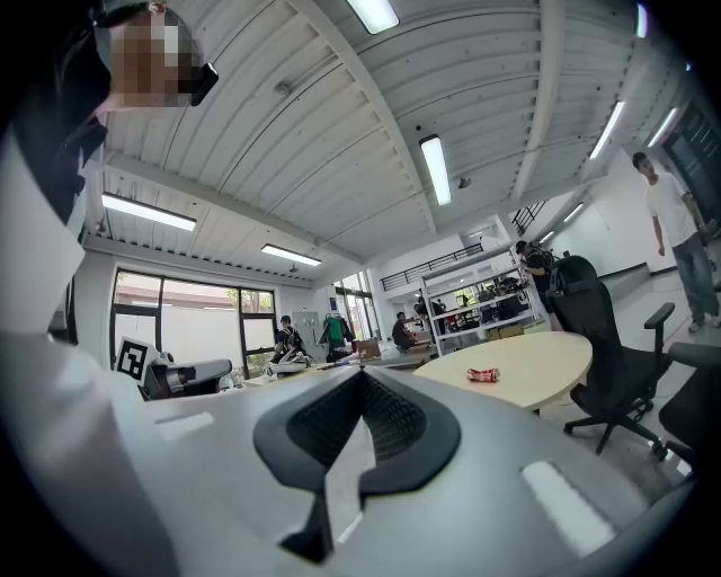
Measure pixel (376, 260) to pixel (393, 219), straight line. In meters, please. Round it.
I'd say 1.3 m.
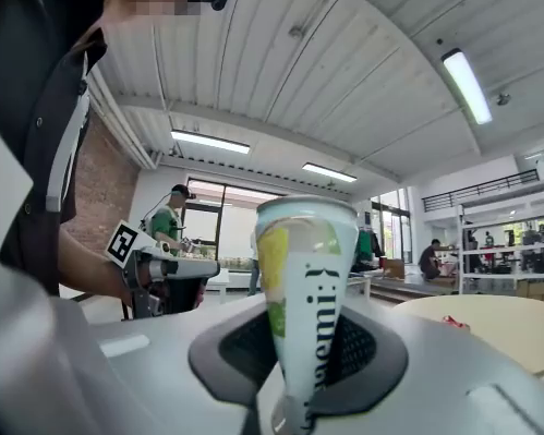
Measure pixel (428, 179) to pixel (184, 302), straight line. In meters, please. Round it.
I'd say 4.1 m.
